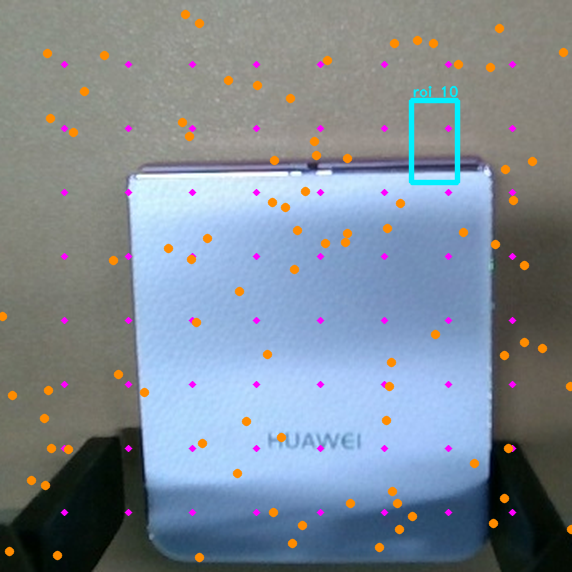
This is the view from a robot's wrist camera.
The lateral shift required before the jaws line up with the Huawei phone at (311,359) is 0.2 centimetres right.
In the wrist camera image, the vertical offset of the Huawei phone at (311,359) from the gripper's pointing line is 3.7 centimetres up.
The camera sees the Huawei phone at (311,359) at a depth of 12.7 centimetres.
